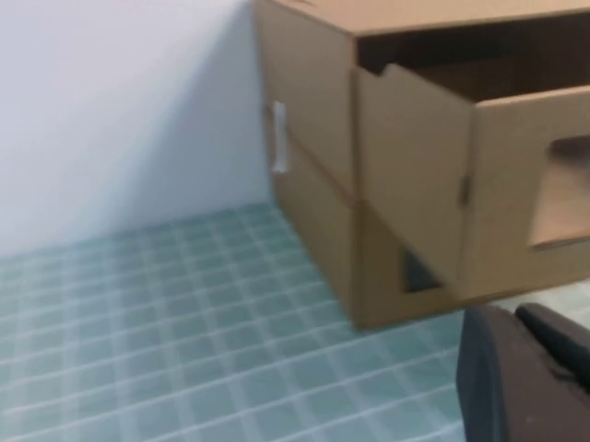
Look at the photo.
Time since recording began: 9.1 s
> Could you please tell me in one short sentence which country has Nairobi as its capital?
Nairobi is the capital of Kenya.
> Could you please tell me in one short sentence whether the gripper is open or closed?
The gripper's state is hard to tell, as only a dark part of it seems to show at the lower right edge.
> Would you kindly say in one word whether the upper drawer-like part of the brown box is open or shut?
Open
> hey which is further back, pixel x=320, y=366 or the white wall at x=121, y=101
the white wall at x=121, y=101
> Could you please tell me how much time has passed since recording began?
9.1 seconds
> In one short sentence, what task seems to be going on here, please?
The robot seems to be working with a brown, cabinet-like box with drawers, though the exact task isn't clear.
